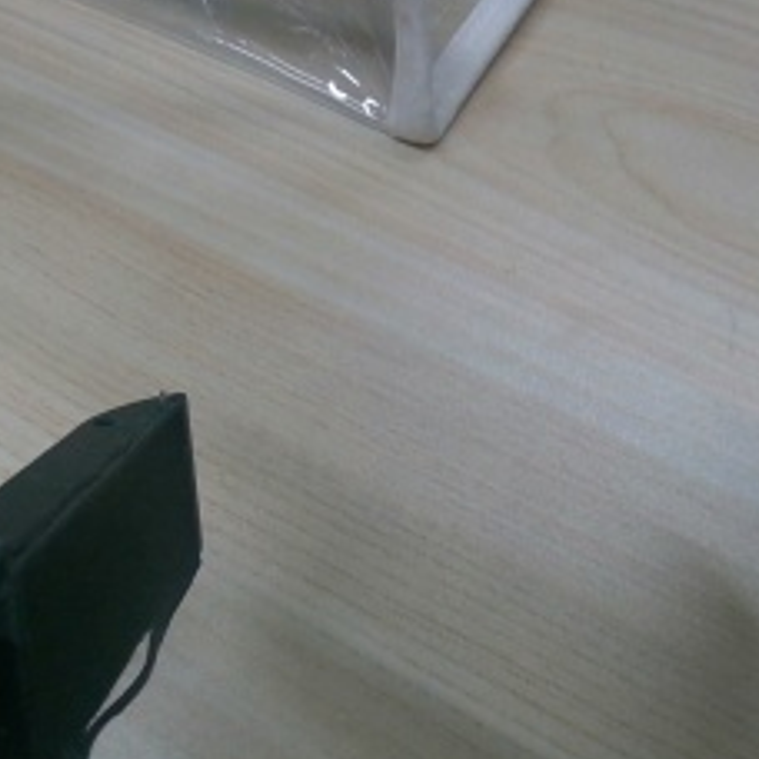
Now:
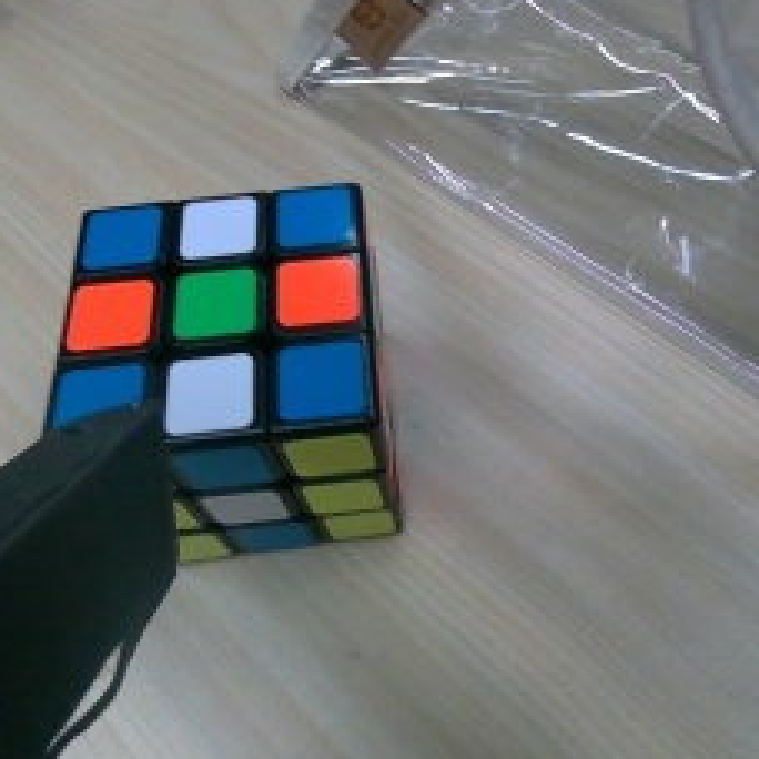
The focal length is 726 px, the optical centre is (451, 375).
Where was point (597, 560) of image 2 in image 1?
out of view
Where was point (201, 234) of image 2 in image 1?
out of view
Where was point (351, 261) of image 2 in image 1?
out of view
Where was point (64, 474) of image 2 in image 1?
on the gripper
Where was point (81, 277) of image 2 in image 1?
out of view
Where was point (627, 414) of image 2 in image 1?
[43, 87]
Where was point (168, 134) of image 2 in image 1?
out of view
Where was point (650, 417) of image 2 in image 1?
[70, 86]
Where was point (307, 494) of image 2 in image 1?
out of view
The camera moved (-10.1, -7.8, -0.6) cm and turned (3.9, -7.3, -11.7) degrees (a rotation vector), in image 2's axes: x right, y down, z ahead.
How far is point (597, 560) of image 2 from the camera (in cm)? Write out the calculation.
Match in image 1: out of view, so can't triangulate
Estimated depth ~ 16.3 cm
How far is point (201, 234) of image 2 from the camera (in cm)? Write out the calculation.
Match in image 1: out of view, so can't triangulate
Estimated depth ~ 13.9 cm
